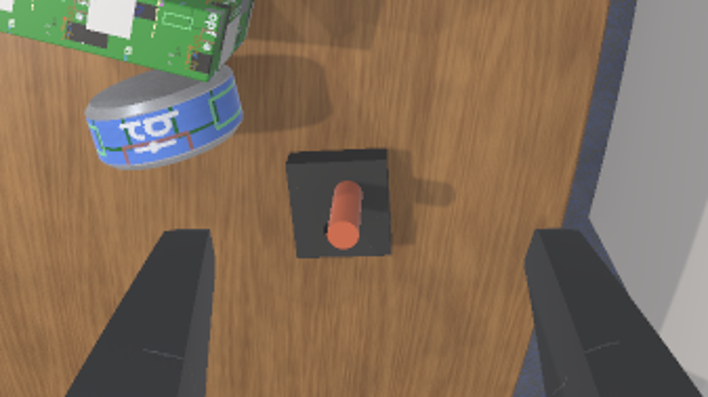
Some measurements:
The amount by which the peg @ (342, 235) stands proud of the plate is 50 millimeters.
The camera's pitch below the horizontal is 63°.
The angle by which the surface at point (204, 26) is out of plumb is 89°.
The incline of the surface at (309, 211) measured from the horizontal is 0°.
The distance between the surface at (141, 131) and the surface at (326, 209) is 131 millimeters.
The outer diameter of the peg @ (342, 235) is 17 millimeters.
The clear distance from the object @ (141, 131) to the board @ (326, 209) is 41 millimeters.
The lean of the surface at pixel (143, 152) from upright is 88°.
